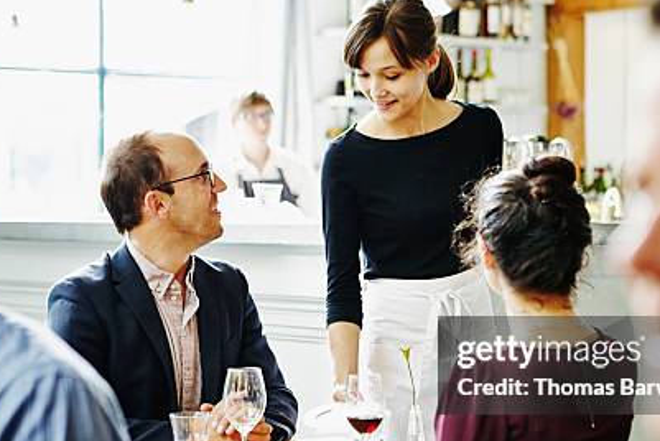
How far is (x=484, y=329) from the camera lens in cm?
302

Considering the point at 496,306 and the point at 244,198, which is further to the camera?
the point at 244,198

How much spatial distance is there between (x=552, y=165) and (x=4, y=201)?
5577 mm

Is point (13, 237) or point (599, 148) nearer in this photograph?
point (13, 237)

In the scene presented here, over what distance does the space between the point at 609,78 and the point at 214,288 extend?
6.56 meters

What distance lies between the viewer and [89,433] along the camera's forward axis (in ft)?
4.53

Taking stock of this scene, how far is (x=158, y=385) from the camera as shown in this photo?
8.99 feet

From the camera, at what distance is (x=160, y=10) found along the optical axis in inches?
317

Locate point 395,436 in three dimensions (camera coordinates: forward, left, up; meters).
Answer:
(3.02, -0.14, -0.47)

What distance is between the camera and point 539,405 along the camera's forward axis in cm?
223

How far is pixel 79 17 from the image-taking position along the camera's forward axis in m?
7.78

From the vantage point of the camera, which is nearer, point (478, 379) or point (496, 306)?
point (478, 379)

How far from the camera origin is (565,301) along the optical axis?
228 cm

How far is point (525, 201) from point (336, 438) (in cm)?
83

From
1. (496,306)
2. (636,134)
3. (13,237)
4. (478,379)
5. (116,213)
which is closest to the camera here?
(636,134)

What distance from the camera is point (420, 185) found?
305 centimetres

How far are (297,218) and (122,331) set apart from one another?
100 inches

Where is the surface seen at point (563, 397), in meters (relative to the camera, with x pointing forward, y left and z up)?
(2.34, -0.39, -0.30)

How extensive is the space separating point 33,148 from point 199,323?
202 inches

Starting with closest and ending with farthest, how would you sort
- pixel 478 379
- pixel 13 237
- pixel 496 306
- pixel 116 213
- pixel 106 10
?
pixel 478 379, pixel 116 213, pixel 496 306, pixel 13 237, pixel 106 10

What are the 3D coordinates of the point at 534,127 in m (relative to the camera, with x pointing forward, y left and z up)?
(9.24, -1.35, 0.61)

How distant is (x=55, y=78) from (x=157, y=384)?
5277mm

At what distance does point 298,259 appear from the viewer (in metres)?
4.10
